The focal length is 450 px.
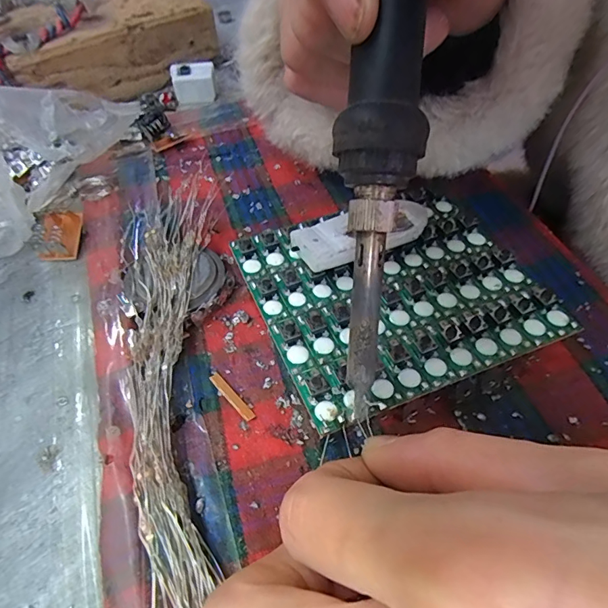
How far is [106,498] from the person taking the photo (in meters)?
0.127

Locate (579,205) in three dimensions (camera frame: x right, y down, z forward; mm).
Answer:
(115, -40, 198)

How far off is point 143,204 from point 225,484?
0.146 meters

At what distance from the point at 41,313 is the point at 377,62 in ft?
0.512

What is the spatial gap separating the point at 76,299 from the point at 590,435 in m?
0.195

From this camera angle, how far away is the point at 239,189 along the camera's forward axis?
23.3 centimetres

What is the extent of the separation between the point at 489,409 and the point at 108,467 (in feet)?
0.402

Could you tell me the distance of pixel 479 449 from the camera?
97 mm

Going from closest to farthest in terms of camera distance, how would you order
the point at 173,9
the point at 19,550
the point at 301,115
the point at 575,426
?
1. the point at 19,550
2. the point at 575,426
3. the point at 301,115
4. the point at 173,9

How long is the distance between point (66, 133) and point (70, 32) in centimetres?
9.9

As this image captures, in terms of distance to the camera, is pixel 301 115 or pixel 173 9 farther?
pixel 173 9

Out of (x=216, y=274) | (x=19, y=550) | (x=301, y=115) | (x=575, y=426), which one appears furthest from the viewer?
(x=301, y=115)

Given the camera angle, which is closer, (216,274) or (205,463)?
(205,463)

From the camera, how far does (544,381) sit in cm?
15.5

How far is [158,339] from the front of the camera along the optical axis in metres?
0.151

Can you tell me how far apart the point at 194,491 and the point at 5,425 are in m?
0.074

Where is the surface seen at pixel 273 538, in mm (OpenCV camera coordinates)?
(-9, 66, 122)

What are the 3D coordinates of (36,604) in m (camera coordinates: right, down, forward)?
(-0.073, 0.082, 0.114)

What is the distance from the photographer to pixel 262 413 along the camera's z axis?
148 mm

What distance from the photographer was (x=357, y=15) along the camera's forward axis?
0.105m

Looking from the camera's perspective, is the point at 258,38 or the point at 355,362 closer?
the point at 355,362

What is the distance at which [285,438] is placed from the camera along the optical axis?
0.468ft

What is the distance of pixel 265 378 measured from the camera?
15.7 cm
